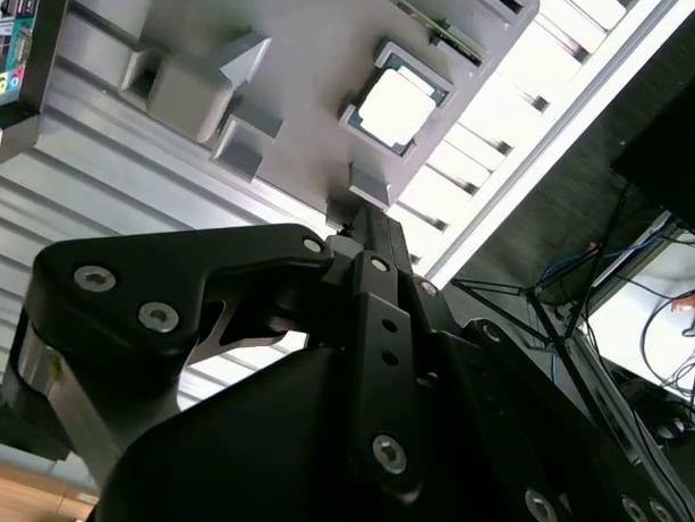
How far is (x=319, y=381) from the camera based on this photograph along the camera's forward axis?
0.261ft

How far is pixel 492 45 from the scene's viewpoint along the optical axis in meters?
0.303

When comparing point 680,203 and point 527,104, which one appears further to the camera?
point 680,203

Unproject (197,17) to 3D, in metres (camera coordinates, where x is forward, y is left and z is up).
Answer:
(0.298, 0.100, 0.162)

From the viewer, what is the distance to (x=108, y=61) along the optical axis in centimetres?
31.6

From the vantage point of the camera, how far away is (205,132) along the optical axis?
0.199 m

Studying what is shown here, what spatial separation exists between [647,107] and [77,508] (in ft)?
5.146

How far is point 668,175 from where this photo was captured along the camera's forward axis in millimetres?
1050

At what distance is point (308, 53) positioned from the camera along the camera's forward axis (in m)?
0.308

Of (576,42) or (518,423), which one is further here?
(576,42)

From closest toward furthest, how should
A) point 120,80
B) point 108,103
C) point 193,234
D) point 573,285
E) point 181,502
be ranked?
point 181,502 → point 193,234 → point 120,80 → point 108,103 → point 573,285

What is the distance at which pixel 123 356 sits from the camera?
67mm

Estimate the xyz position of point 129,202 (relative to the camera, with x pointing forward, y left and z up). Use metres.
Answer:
(0.375, 0.183, 0.049)

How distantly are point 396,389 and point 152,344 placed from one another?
0.040 meters

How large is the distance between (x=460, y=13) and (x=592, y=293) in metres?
1.203

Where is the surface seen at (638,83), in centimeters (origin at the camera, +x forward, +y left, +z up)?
(111.0, -72.3, 44.0)

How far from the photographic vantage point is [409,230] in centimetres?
39.0

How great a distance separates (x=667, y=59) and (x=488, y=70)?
1.082 meters

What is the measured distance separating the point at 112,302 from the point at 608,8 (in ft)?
1.165

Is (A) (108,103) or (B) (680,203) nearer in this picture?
(A) (108,103)

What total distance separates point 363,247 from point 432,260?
0.278 metres

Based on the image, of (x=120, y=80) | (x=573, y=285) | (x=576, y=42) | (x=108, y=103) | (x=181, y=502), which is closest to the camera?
(x=181, y=502)

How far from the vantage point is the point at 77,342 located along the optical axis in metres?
0.069
